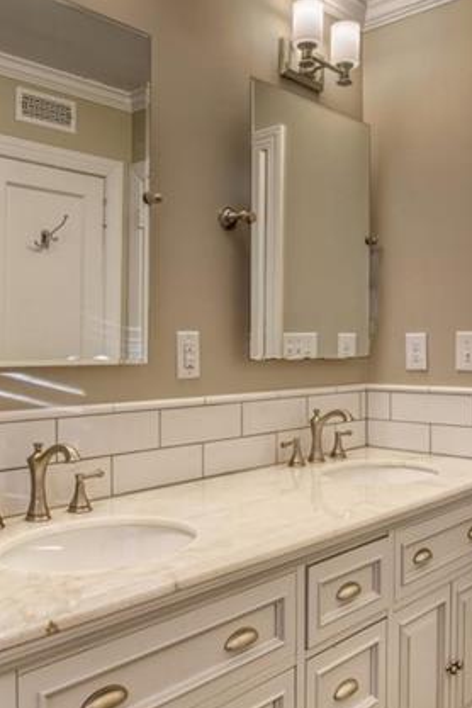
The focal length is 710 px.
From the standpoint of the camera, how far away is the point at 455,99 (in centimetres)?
225

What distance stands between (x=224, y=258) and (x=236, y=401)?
0.41m

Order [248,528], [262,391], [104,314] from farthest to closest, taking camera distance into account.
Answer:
[262,391], [104,314], [248,528]

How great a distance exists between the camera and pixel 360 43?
244cm

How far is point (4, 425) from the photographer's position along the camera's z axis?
1.51 m

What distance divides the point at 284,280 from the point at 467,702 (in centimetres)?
128

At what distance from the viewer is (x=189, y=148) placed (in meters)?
1.90

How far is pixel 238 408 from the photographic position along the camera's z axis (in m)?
2.02

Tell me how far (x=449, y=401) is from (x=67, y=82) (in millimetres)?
1474

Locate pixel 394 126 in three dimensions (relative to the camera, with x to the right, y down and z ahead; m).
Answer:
(0.54, -0.78, 2.40)

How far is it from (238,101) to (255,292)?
1.82ft

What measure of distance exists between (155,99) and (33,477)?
0.99 m

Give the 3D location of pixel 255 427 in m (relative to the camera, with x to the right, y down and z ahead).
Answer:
(0.06, 0.21, 2.07)

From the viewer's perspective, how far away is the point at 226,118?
1999 millimetres

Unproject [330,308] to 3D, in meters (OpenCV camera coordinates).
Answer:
(0.30, -0.15, 2.28)

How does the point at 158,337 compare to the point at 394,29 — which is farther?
the point at 394,29

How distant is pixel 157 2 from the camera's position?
71.9 inches

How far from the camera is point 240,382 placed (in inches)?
80.7

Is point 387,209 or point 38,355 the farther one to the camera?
point 387,209

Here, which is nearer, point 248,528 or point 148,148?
point 248,528

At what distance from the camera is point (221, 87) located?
6.52 feet

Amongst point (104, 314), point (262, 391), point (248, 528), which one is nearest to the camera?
point (248, 528)

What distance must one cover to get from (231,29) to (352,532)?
1437 millimetres
